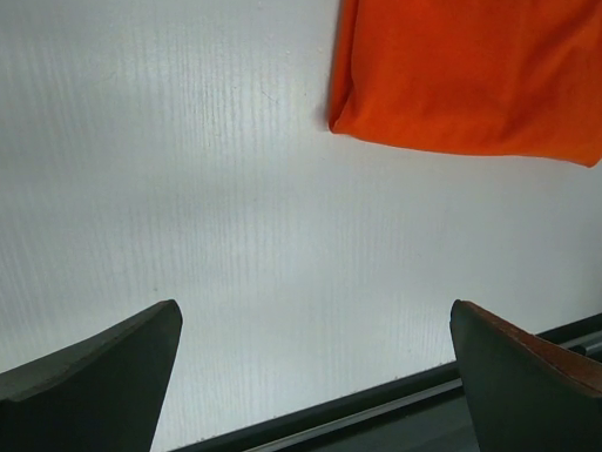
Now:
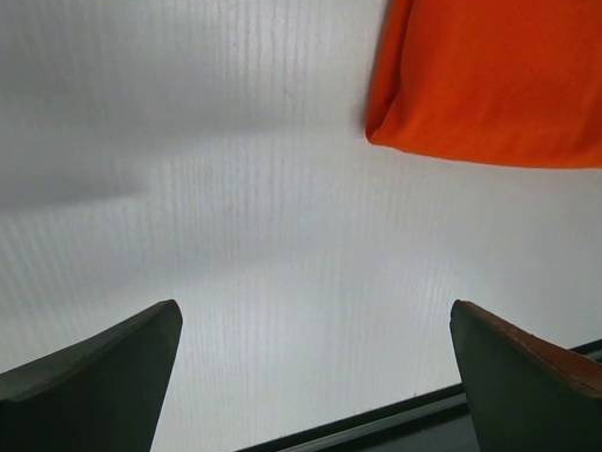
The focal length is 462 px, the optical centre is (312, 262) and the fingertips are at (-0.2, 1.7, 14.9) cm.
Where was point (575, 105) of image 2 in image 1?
[496, 100]
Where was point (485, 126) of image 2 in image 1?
[424, 117]
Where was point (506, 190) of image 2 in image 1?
[451, 179]
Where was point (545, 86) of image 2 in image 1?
[469, 85]
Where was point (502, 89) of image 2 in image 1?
[435, 86]
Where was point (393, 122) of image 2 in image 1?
[348, 114]
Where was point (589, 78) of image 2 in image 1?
[505, 78]
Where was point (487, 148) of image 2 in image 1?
[428, 137]
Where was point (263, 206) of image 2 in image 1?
[248, 191]
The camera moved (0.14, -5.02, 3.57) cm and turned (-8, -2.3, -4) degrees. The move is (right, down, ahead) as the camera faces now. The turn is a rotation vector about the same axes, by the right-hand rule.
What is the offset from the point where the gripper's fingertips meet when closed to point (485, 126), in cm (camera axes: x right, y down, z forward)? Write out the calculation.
In image 1: (424, 117)
Lens distortion: small
Without the rotation = (424, 117) rotated by (8, 2.3, 4) degrees = (464, 50)
Shift in y = 50 - 126 = -76 px
Pixels from centre = 50 - 262 = -212 px
Depth = (focal length × move down - pixels from centre × move ahead) / shift = (462 × (-5.02) - (-212) × 3.57) / (-76) = (-2319.24 - (-756.84)) / (-76) = -1562.4 / (-76) = 20.6 cm
Right of the camera = (x - centre x) × depth / focal length = (485 - 312) × 20.6 / 462 = 7.7 cm
Down from the camera = (y - centre y) × depth / focal length = (126 - 262) × 20.6 / 462 = -6.1 cm
From the fingertips = (right, down, depth) - fingertips = (7.7, -6.1, 20.6) - (-0.2, 1.7, 14.9) = (7.9, -7.8, 5.7) cm
Would the fingertips close on that exact spot? no
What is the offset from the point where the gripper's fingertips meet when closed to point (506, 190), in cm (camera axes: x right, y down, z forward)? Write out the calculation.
In image 1: (451, 179)
Lens distortion: small
Without the rotation = (451, 179) rotated by (8, 2.3, 4) degrees = (485, 120)
Shift in y = 120 - 190 = -70 px
Pixels from centre = 120 - 262 = -142 px
Depth = (focal length × move down - pixels from centre × move ahead) / shift = (462 × (-5.02) - (-142) × 3.57) / (-70) = (-2319.24 - (-506.94)) / (-70) = -1812.3 / (-70) = 25.9 cm
Right of the camera ≈ 11.1 cm
Down from the camera ≈ -4.1 cm
From the fingertips = (right, down, depth) - fingertips = (11.1, -4.1, 25.9) - (-0.2, 1.7, 14.9) = (11.3, -5.8, 11.0) cm
Would the fingertips close on that exact spot? no
